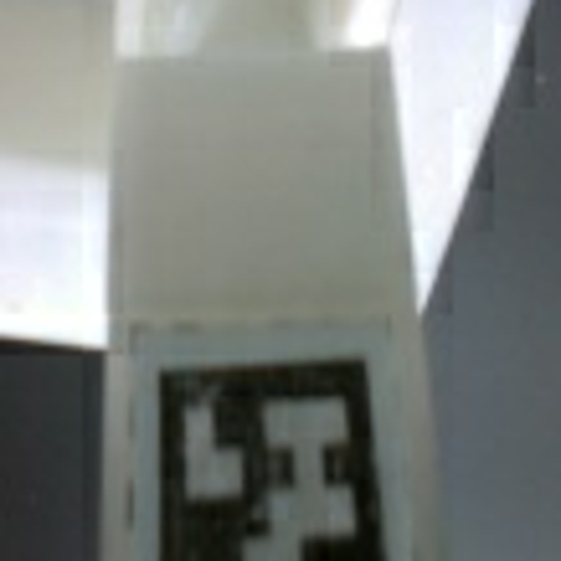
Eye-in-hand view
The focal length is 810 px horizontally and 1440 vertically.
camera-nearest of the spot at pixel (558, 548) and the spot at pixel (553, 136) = the spot at pixel (553, 136)
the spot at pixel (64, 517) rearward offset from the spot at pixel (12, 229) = 84 millimeters
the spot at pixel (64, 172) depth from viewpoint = 139 millimeters
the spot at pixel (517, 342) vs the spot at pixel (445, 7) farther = the spot at pixel (517, 342)
